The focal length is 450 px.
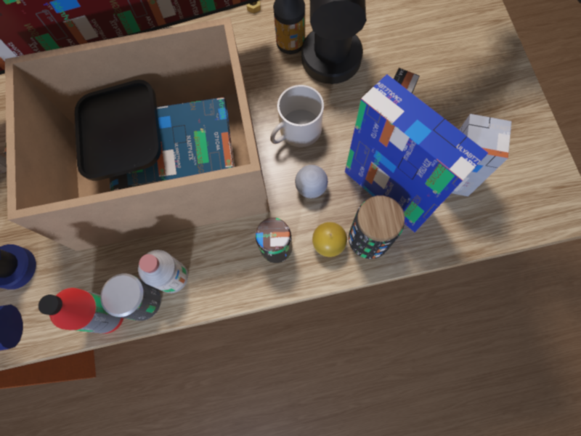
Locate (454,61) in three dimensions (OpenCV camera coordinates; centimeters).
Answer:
(37.0, -35.3, 100.8)

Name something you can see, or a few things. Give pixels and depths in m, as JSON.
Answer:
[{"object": "ball", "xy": [311, 181], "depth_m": 0.865}, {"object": "book", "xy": [189, 142], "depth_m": 0.855}, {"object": "tray", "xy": [117, 131], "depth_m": 0.851}, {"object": "jar", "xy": [274, 240], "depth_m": 0.785}]

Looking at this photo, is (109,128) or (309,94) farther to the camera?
(309,94)

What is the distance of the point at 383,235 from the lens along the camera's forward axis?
743 millimetres

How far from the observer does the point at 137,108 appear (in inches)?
33.70

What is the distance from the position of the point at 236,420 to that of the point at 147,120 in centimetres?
123.2

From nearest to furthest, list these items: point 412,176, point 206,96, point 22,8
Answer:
point 412,176 → point 22,8 → point 206,96

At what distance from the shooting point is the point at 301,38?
3.255 feet

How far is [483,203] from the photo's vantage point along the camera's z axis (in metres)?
0.910

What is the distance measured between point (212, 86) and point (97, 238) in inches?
15.42

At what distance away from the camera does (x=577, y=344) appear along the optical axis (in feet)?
5.558

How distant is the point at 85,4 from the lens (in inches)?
32.15

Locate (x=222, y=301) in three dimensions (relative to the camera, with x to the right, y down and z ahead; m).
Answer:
(-0.132, 0.161, 0.867)

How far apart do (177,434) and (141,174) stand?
3.875ft

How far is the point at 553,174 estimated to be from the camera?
92.4 centimetres

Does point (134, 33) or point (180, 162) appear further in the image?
point (134, 33)

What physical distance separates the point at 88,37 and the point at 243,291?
0.589m

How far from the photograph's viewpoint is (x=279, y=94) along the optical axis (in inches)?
39.22
